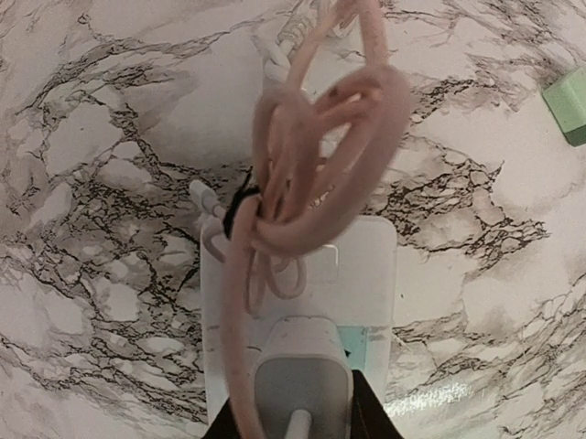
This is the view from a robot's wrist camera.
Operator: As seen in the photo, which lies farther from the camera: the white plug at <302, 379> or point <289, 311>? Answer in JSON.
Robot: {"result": "point <289, 311>"}
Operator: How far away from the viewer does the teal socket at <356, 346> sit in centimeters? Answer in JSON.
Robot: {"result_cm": 11.6}
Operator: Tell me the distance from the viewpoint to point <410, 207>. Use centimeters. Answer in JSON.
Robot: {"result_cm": 15.0}
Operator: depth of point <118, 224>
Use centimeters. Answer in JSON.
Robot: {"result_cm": 14.4}
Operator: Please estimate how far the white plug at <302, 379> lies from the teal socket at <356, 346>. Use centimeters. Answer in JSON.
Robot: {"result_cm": 5.2}
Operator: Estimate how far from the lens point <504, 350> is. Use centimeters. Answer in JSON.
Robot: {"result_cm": 15.0}
